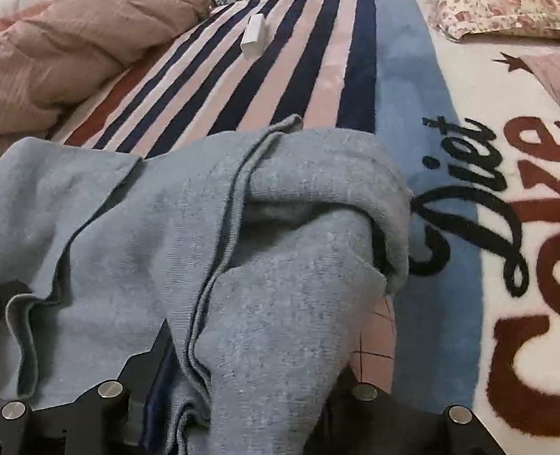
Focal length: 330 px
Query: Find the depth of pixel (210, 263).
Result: 0.092 m.
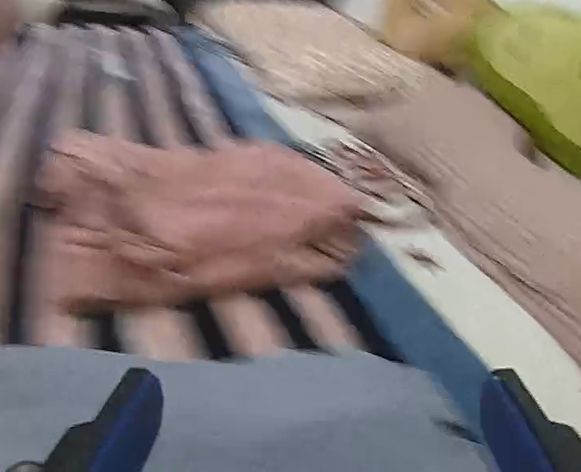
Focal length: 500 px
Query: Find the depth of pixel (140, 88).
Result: 0.719 m.
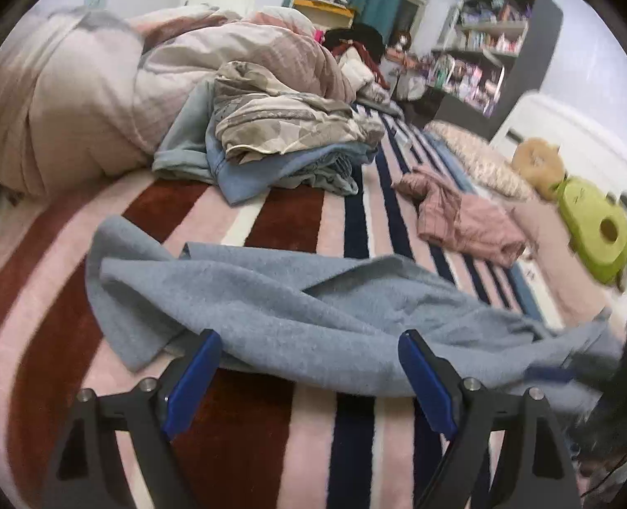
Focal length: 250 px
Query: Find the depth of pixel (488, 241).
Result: 0.375 m.
